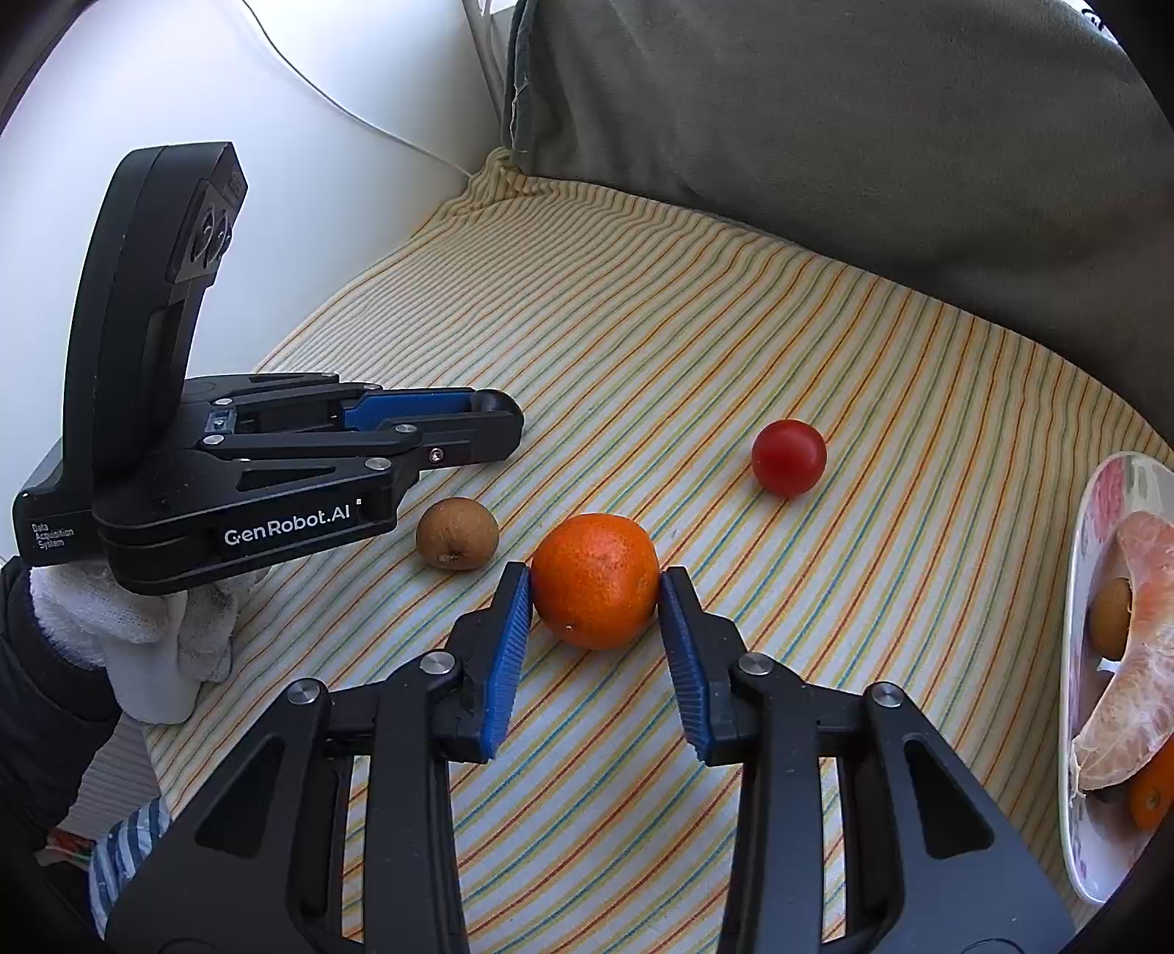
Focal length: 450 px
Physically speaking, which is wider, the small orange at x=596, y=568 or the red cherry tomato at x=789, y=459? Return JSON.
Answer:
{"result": "small orange"}
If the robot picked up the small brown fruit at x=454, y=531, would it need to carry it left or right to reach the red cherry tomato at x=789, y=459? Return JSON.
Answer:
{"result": "right"}
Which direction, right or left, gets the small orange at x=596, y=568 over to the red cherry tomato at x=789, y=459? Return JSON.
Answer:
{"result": "right"}
